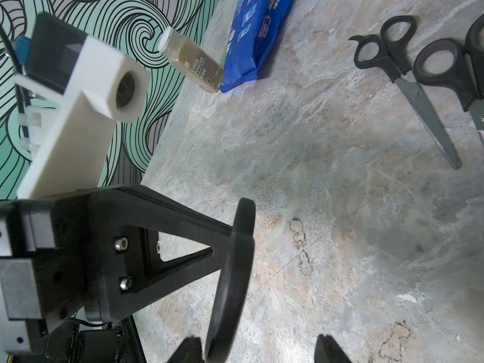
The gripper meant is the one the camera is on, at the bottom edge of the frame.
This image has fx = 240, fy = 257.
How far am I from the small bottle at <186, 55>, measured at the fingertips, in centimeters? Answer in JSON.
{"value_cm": 40.9}

